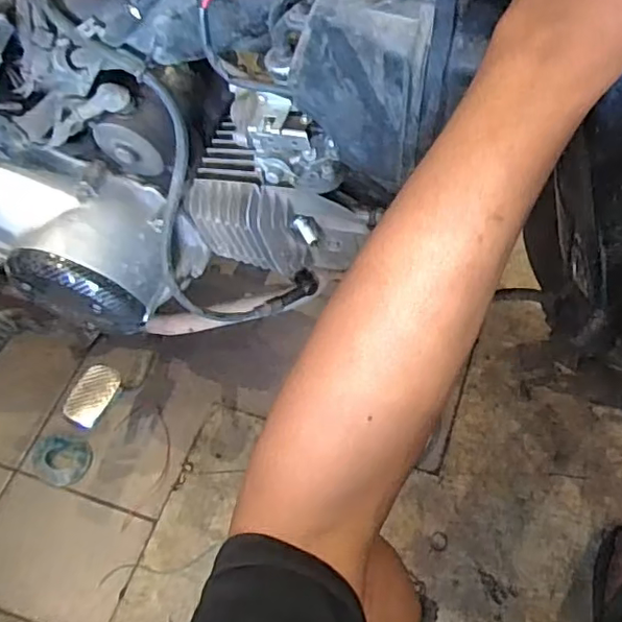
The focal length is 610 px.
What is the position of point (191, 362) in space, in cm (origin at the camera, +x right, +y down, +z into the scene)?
(-16.2, 7.3, 89.7)

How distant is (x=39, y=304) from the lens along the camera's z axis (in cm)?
60.3

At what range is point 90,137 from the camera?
53.3 cm

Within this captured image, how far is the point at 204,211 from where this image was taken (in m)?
0.563

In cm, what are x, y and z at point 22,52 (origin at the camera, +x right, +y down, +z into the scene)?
(-20.7, -19.0, 47.2)

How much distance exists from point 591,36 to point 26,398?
884mm

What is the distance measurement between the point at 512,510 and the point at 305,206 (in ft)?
1.579

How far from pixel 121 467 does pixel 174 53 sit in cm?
56.6

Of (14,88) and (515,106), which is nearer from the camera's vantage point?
(515,106)

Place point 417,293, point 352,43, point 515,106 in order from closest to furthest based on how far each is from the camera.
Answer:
point 515,106 < point 417,293 < point 352,43

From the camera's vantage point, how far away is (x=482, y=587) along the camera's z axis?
2.335 feet

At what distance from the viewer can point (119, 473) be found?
0.833m

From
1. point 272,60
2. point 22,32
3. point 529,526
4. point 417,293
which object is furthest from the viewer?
point 529,526

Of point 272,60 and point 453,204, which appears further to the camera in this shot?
point 272,60

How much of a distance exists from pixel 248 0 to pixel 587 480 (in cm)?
67.9

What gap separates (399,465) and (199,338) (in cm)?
66.4

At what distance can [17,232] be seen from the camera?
568mm

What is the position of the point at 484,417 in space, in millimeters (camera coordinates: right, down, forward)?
(240, 145, 799)

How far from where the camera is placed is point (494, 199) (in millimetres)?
218

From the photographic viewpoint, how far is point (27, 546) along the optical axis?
81.7cm

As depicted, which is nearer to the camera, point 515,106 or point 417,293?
point 515,106

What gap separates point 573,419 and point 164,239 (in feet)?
1.880

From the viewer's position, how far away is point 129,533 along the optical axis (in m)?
0.806
